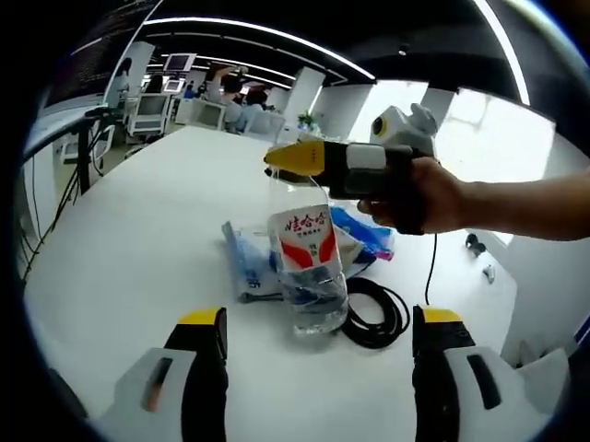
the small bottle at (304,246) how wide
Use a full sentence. The real-world width of the small bottle at (304,246) is close to 50 mm.
